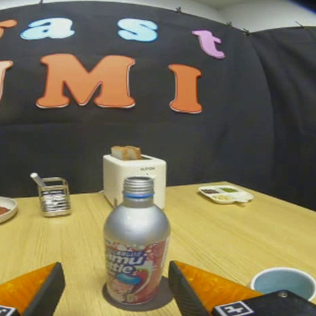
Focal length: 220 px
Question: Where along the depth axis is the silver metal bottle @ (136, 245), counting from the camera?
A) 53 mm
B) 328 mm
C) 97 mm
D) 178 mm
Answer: D

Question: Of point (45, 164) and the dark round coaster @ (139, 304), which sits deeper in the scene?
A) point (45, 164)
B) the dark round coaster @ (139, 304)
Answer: A

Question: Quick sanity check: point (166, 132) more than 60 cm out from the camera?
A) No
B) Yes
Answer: B

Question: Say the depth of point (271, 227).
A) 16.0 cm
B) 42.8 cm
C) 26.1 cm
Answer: B

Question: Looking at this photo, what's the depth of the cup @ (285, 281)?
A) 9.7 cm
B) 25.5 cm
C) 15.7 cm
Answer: C

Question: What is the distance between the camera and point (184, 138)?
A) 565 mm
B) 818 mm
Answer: B

